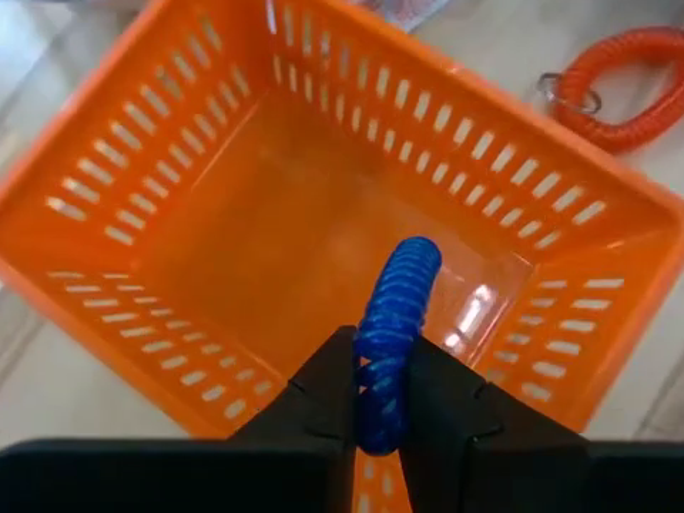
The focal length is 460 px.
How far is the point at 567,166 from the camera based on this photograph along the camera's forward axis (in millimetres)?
120

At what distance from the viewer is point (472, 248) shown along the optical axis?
6.49 inches

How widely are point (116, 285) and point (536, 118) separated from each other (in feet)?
0.44

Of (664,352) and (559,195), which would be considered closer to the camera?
(559,195)

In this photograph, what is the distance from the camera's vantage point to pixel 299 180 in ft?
0.56

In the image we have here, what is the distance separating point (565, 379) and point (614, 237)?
0.04 m

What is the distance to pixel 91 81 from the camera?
0.391ft

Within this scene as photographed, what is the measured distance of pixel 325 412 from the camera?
64 mm

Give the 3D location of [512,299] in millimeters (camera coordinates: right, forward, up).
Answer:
(59, 161, -15)

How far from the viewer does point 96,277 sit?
144 mm

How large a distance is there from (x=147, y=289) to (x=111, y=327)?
0.04m

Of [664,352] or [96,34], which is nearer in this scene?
[664,352]

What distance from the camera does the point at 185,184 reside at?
16.7cm

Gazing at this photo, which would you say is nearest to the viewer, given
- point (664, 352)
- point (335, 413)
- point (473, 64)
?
point (335, 413)

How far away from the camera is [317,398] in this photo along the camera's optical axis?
6.9 cm

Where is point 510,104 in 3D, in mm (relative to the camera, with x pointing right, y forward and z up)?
(42, 117, 38)

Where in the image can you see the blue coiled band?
(395,321)

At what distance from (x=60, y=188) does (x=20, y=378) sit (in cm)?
8.3
